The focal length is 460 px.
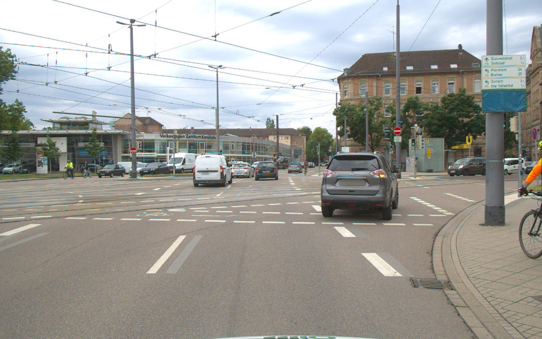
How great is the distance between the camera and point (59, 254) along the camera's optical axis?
708 cm

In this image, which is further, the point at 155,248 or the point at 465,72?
the point at 465,72

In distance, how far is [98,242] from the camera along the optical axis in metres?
8.09

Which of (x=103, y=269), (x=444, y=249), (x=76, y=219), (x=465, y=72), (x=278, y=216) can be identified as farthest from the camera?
(x=465, y=72)

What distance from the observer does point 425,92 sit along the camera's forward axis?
252 ft

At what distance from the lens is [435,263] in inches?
273

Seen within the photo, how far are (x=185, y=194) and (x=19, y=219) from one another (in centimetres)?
915

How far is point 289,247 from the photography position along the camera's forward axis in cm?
796

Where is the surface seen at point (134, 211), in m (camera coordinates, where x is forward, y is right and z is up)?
(12.61, -3.90, -1.18)

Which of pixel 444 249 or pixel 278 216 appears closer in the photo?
pixel 444 249

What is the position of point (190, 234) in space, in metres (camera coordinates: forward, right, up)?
(9.12, -1.70, -1.29)

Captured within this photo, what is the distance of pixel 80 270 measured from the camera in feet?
20.5

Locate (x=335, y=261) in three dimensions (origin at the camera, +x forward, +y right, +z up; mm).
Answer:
(6922, 907, -1373)

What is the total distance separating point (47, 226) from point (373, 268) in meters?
6.77

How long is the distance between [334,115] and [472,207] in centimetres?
5737

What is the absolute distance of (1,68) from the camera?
6369 centimetres

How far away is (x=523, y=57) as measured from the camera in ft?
34.4

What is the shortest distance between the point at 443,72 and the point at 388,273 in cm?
7601

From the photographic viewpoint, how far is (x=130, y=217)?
11359mm

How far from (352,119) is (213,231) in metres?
63.0

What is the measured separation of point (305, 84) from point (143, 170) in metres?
29.5

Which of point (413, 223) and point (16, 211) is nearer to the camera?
point (413, 223)

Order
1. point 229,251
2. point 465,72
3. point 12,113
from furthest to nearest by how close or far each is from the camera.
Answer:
point 465,72 > point 12,113 > point 229,251
